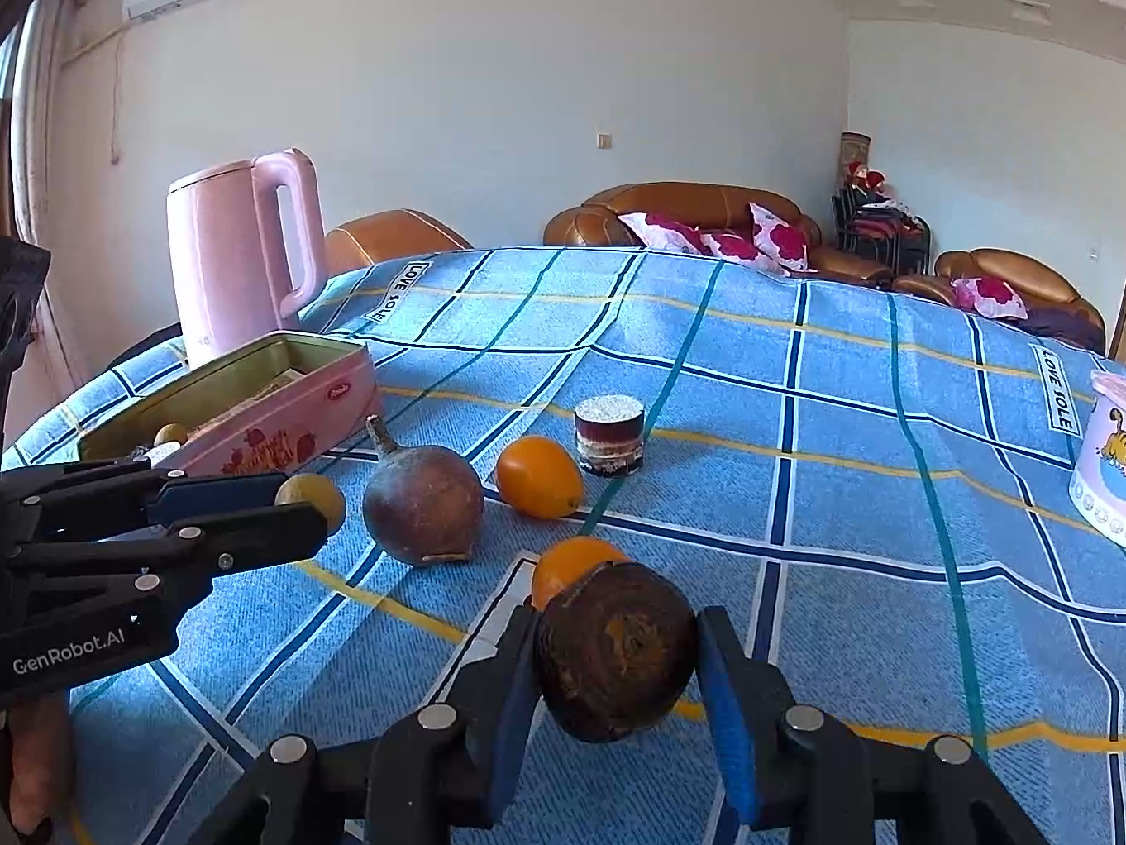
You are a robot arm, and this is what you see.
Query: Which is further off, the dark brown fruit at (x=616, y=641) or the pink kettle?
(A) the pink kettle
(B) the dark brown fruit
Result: (A)
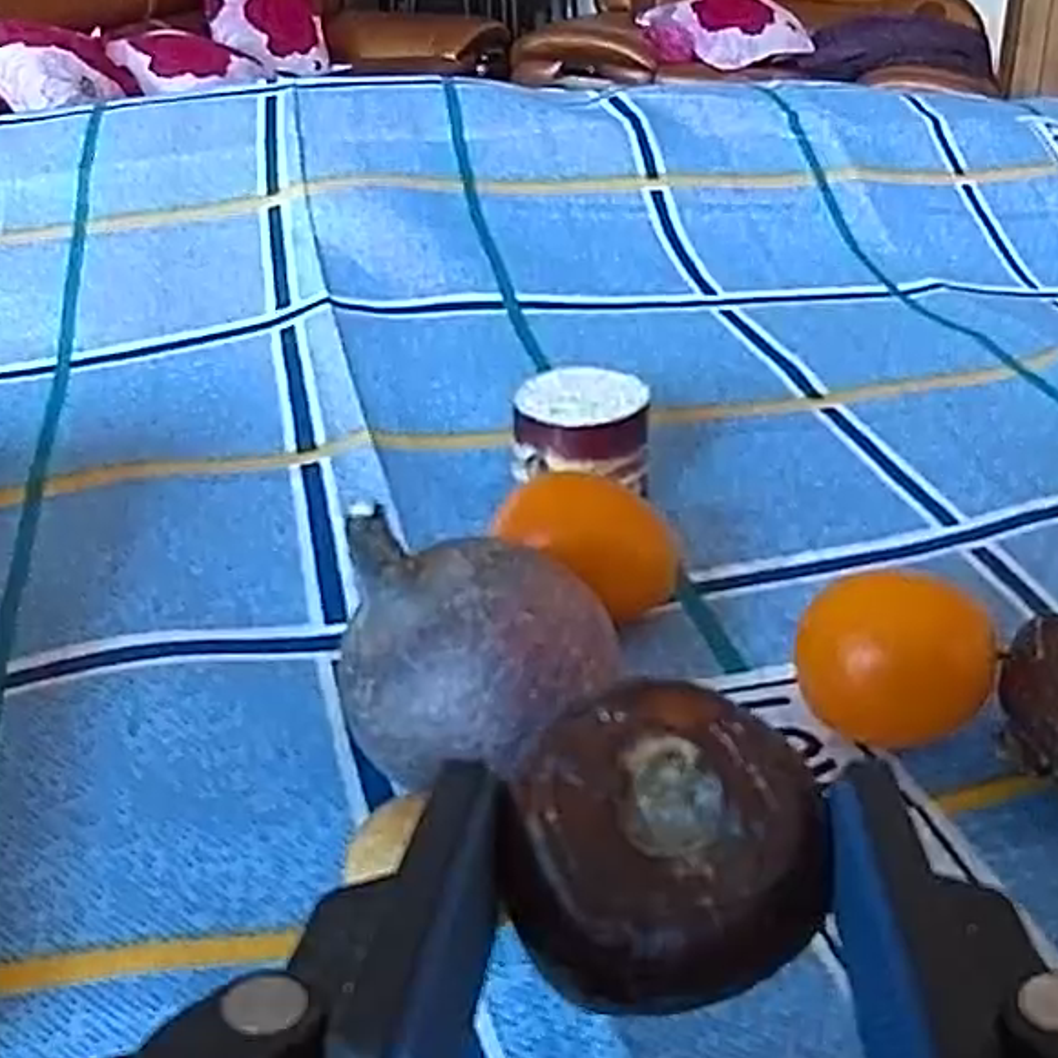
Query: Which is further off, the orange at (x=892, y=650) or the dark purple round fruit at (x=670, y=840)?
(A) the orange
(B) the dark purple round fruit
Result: (A)
